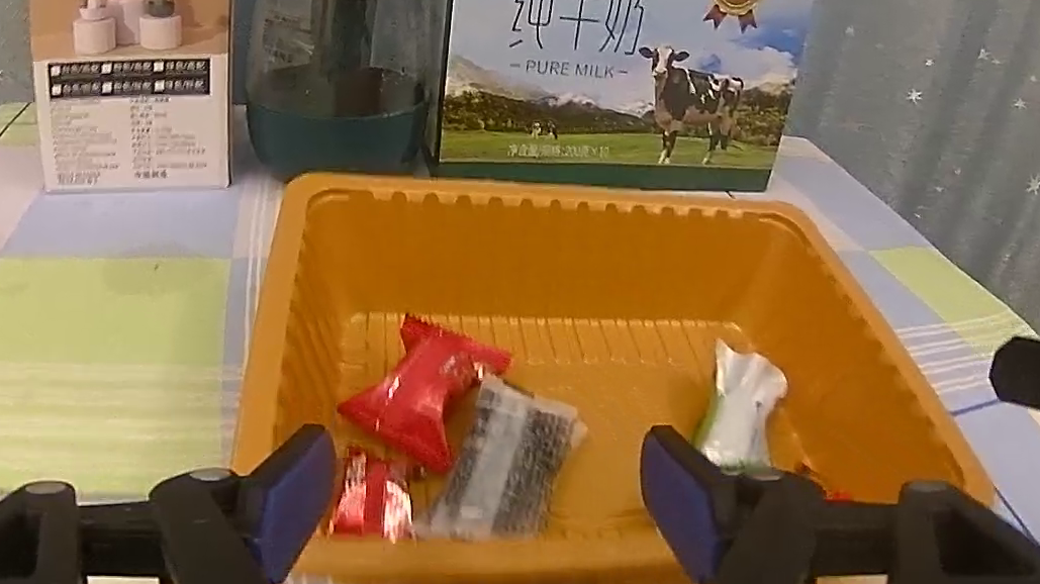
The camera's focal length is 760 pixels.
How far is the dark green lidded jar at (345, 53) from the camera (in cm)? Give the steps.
Physical size ≈ 11.5 cm
Edges: (253, 50), (428, 57)
Size in pixels = √((428 - 253)² + (57 - 50)²) = 175 px
Distance from the camera = focal length × physical size / size in pixels = 760 × 11.5 / 175 = 49.9 cm
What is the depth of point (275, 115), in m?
0.470
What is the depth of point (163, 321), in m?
0.358
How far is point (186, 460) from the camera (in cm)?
28.7
